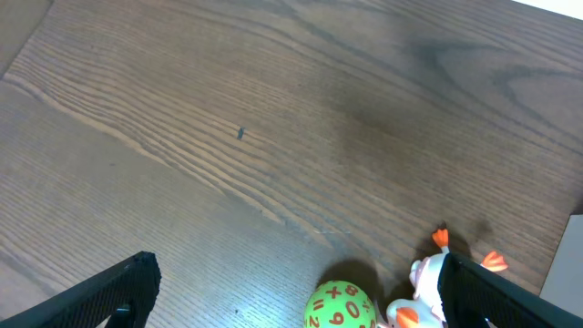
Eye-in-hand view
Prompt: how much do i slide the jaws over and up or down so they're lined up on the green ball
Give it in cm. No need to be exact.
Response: 4 to the right, then 15 down

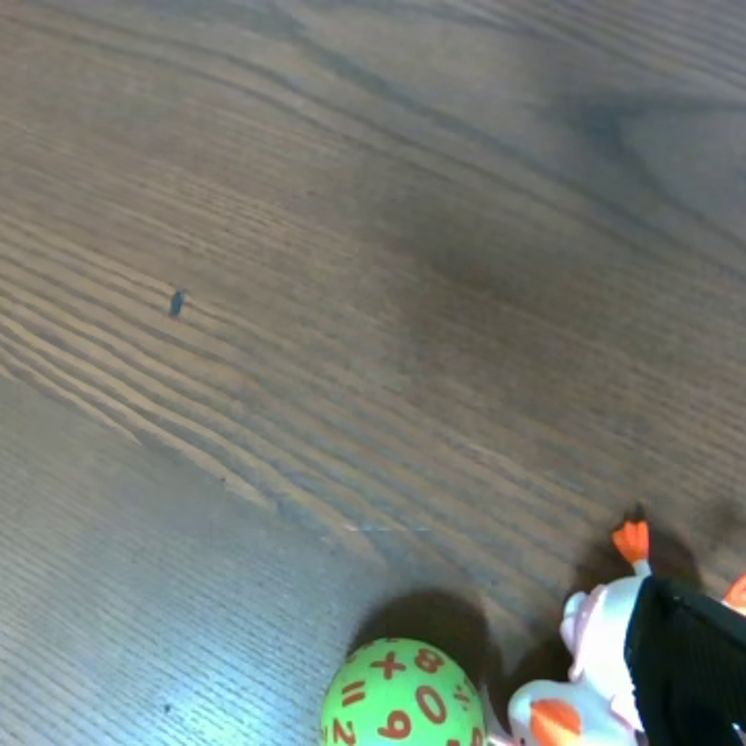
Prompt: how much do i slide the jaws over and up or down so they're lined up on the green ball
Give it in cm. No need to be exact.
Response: 4 to the right, then 15 down

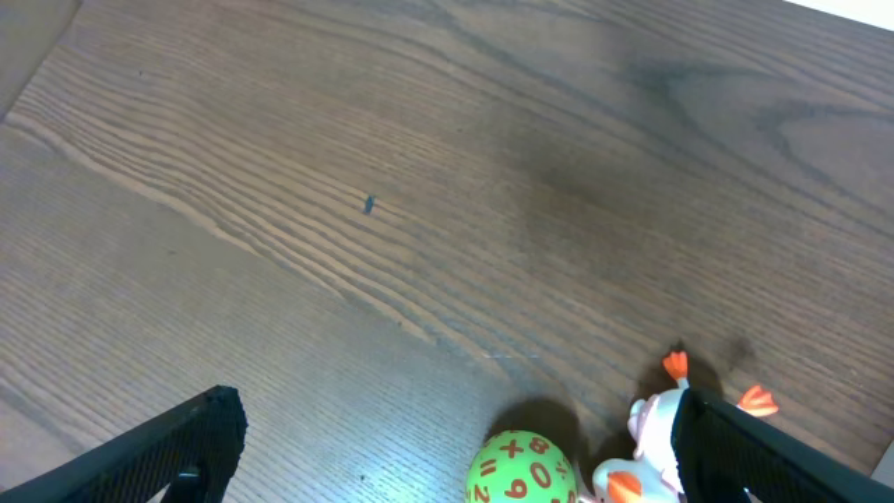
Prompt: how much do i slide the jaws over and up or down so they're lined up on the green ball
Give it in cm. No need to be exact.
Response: 4 to the right, then 15 down

